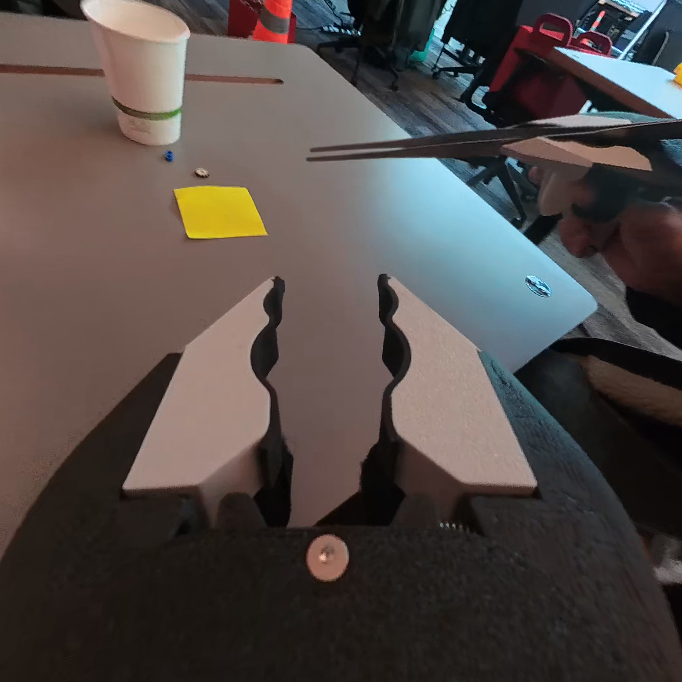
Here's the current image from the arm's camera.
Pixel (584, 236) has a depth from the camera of 32.2 centimeters.
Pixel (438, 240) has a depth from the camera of 44.1 centimeters.
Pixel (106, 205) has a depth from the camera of 31.6 centimeters.
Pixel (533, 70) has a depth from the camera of 141.0 centimeters.
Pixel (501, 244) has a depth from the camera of 48.1 centimeters.
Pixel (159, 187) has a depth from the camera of 34.9 centimeters.
